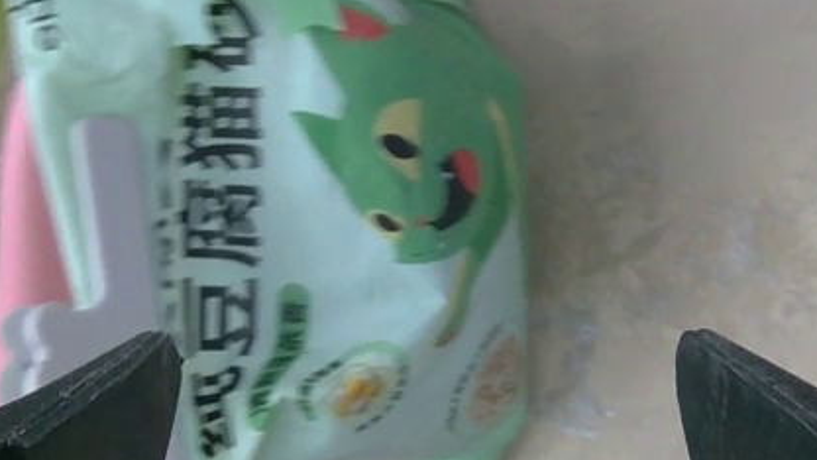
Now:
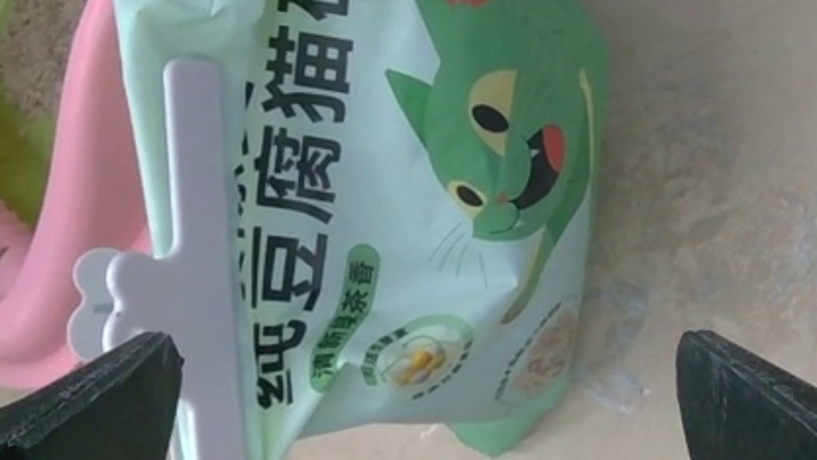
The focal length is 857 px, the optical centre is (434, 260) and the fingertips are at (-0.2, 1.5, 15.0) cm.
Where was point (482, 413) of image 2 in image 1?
[438, 447]
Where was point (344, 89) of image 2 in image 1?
[257, 135]
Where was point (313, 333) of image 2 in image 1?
[250, 375]
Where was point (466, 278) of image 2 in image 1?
[395, 304]
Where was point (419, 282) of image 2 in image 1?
[350, 314]
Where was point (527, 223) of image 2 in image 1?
[448, 243]
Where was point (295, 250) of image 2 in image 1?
[227, 297]
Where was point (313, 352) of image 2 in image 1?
[250, 393]
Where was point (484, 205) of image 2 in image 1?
[403, 230]
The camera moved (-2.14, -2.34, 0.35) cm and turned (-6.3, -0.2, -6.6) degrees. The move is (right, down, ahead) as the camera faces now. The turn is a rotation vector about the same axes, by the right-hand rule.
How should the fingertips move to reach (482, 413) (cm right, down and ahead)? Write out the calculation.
Same point in image 1: (438, 447)
Lens distortion: small
Corrected for the turn = (438, 447) rotated by (6.3, 0.2, 6.6) degrees = (425, 350)
Parallax in y = 350 - 413 = -63 px
Pixels from centre = 350 - 260 = 90 px
Depth = (focal length * move down - pixels from centre * move ahead) / parallax = (857 * (-2.34) - 90 * 0.35) / (-63) = (-2005.38 - 31.5) / (-63) = -2036.88 / (-63) = 32.3 cm
Right of the camera = (x - centre x) * depth / focal length = (482 - 434) * 32.3 / 857 = 1.8 cm
Down from the camera = (y - centre y) * depth / focal length = (413 - 260) * 32.3 / 857 = 5.8 cm
From the fingertips = (right, down, depth) - fingertips = (1.8, 5.8, 32.3) - (-0.2, 1.5, 15.0) = (2.0, 4.3, 17.3) cm
Between the fingers? no
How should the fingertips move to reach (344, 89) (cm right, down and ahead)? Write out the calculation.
Same point in image 1: (257, 135)
Lens distortion: small
Corrected for the turn = (257, 135) rotated by (6.3, 0.2, 6.6) degrees = (277, 17)
Parallax in y = 17 - 89 = -72 px
Pixels from centre = 17 - 260 = -243 px
Depth = (focal length * move down - pixels from centre * move ahead) / parallax = (857 * (-2.34) - (-243) * 0.35) / (-72) = (-2005.38 - (-85.05)) / (-72) = -1920.33 / (-72) = 26.7 cm
Right of the camera = (x - centre x) * depth / focal length = (344 - 434) * 26.7 / 857 = -2.8 cm
Down from the camera = (y - centre y) * depth / focal length = (89 - 260) * 26.7 / 857 = -5.3 cm
From the fingertips = (right, down, depth) - fingertips = (-2.8, -5.3, 26.7) - (-0.2, 1.5, 15.0) = (-2.6, -6.8, 11.7) cm
Between the fingers? no
